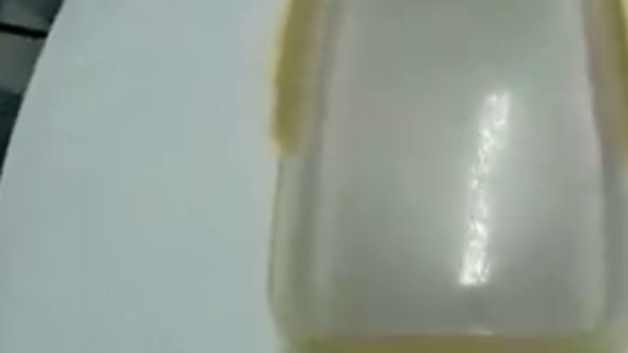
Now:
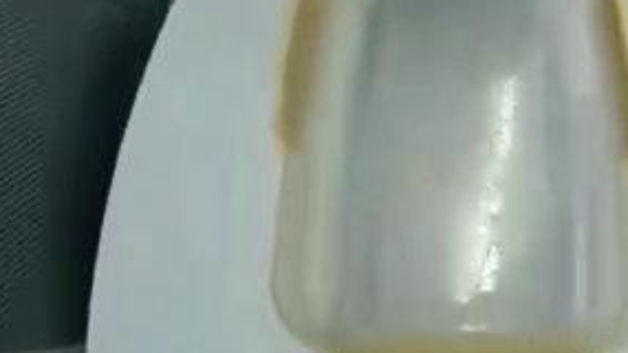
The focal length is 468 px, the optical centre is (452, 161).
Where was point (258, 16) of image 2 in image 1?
[81, 232]
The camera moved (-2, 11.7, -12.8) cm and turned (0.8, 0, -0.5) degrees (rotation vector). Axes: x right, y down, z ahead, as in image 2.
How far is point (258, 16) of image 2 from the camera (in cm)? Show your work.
In image 1: (81, 232)
Lens distortion: too large to triangulate
Depth ≈ 26.2 cm
